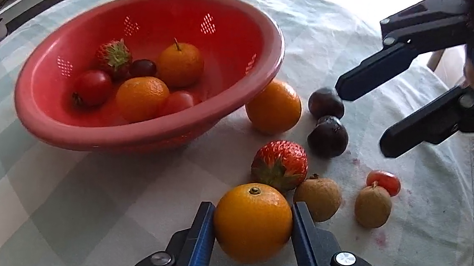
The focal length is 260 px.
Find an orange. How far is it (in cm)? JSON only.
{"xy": [252, 216], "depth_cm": 10.2}
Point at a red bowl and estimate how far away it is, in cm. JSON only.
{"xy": [240, 43], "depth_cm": 20.0}
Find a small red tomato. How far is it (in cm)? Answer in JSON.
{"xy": [384, 179], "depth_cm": 16.1}
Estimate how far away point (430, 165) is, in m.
0.19
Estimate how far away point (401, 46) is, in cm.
13.0
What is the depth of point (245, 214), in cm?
10.2
